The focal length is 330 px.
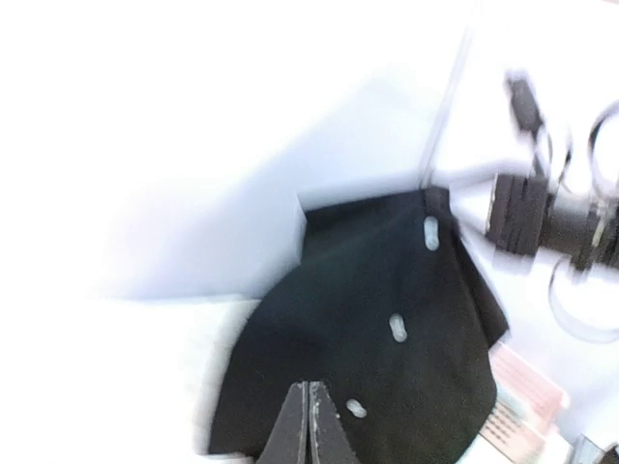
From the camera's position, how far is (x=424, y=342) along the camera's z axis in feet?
0.91

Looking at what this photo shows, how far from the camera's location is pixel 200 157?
1.710 feet

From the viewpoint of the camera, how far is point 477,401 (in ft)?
0.83

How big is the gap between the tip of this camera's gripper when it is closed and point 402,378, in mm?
232

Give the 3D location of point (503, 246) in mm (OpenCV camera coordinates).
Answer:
(133, 13, 196)

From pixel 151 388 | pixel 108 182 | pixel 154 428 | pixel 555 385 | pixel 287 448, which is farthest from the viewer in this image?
pixel 555 385

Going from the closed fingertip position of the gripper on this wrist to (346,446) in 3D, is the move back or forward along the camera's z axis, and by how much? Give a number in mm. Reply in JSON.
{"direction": "back", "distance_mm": 33}

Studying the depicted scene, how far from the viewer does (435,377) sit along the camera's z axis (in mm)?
271

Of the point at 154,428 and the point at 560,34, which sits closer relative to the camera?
the point at 154,428

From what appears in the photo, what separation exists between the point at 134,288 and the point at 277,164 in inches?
14.02

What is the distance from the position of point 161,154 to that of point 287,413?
0.49 metres

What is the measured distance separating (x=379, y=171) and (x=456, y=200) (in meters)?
0.53

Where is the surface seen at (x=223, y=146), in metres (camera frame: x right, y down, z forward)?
(-0.141, -0.137, 0.535)

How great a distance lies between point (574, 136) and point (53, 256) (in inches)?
41.62

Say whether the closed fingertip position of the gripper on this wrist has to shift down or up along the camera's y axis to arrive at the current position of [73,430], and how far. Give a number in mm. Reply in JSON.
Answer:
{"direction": "down", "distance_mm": 201}

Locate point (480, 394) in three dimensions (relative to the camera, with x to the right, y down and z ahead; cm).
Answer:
(16.1, 15.7, 25.1)

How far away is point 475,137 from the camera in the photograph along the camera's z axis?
764mm

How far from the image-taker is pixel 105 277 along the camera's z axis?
507 millimetres

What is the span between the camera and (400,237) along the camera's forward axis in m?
0.28

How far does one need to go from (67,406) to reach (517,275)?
2.937ft

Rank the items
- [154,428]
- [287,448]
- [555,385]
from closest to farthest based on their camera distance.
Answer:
[287,448]
[154,428]
[555,385]

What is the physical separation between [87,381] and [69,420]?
73mm

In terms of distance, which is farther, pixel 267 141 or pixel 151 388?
pixel 267 141

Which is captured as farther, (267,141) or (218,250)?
(218,250)

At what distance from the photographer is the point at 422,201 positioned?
0.887 feet

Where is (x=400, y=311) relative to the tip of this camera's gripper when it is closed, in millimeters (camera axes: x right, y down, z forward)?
(85, 25, 194)

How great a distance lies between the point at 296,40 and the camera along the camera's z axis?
0.51 meters
